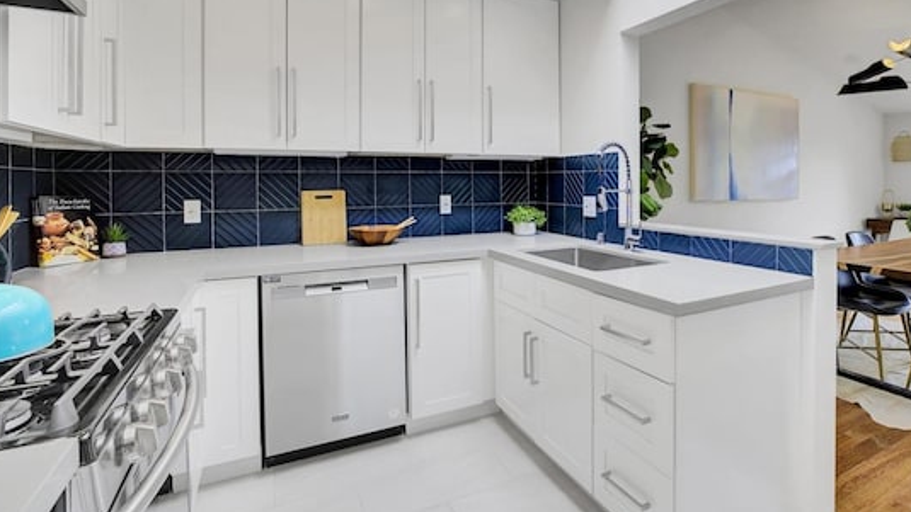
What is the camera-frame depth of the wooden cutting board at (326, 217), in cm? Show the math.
Edges: (322, 189), (322, 245)
True size across the view ≈ 31.0 cm
Size in the image = 245 − 189 = 56 px
Focal length ≈ 490 px
Distance from the camera = focal length × true size ÷ size in the image = 490 × 31.0 ÷ 56 = 271.2 cm
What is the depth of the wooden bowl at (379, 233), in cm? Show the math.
Edges: (348, 233), (403, 230)
True size across the view ≈ 28.8 cm
Size in the image = √((403 − 348)² + (233 − 230)²) = 55 px
Distance from the camera = focal length × true size ÷ size in the image = 490 × 28.8 ÷ 55 = 256.6 cm
